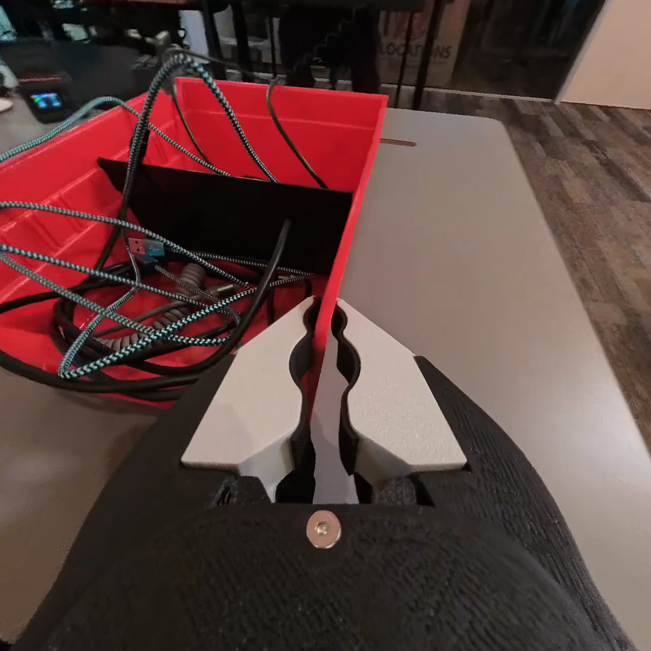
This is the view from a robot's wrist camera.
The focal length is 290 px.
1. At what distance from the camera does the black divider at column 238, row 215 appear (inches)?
The distance between the lens and the black divider at column 238, row 215 is 9.0 in.
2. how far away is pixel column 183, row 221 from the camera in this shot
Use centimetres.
The estimated depth of pixel column 183, row 221 from the camera is 24.2 cm.
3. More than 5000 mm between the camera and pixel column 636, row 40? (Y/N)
N.
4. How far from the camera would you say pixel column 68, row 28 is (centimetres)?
The depth of pixel column 68, row 28 is 211.3 cm.
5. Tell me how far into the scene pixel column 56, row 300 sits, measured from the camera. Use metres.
From where the picture was taken, pixel column 56, row 300 is about 0.203 m away.
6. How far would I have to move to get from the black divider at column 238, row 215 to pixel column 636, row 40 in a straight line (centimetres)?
Going straight from the black divider at column 238, row 215 to pixel column 636, row 40 covers 437.8 cm.
